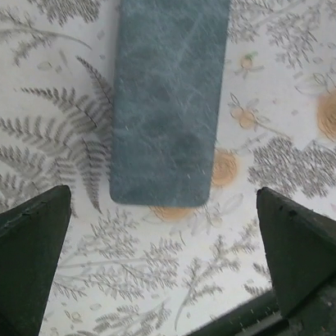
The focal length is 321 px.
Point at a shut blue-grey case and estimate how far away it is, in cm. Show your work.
Location: (169, 76)
Endpoints: (115, 73), (221, 82)
Span in pixels = √((221 - 115)² + (82 - 73)²) = 106 px
Actual span ≈ 6.6 cm
Depth = focal length × actual span / span in pixels = 321 × 6.6 / 106 = 20.0 cm
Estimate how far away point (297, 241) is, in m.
0.10
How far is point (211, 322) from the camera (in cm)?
26.6
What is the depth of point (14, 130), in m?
0.22
